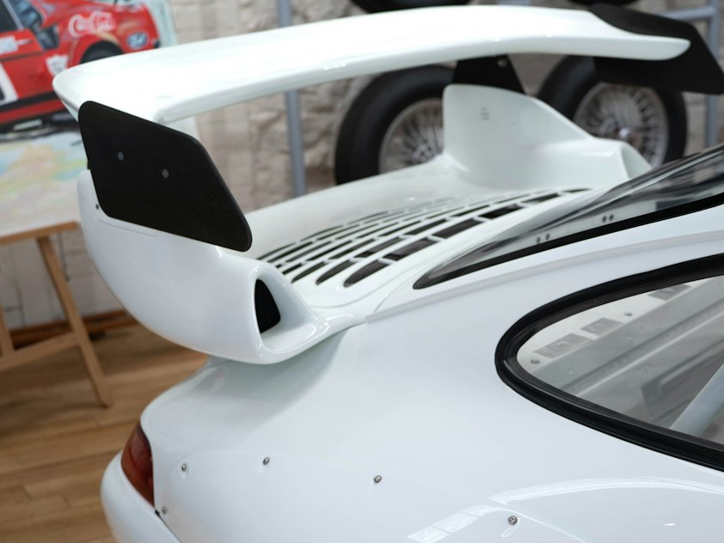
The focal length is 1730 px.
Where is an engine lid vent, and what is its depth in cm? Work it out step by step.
Pixel: (389, 239)
Endpoints: (279, 270), (573, 192)
Apparent span = sqrt((573 - 279)^2 + (270 - 192)^2) = 304 px
Real span ≈ 51.4 cm
Depth = focal length * real span / apparent span = 1730 * 51.4 / 304 = 292.5 cm
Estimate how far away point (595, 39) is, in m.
3.08
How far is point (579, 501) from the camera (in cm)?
224.2
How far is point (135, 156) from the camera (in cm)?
255.7
